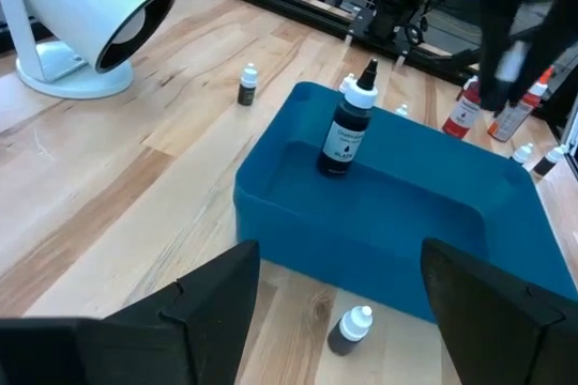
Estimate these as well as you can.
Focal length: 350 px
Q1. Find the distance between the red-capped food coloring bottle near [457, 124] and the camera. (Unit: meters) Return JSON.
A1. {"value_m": 0.499}

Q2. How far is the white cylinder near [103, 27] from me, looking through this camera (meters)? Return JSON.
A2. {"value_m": 0.288}

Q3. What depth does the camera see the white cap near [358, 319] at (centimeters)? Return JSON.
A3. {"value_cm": 21.9}

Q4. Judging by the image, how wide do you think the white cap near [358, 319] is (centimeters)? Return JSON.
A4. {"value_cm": 1.7}

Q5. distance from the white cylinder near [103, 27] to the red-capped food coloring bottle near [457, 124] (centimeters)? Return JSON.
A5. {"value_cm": 44.1}

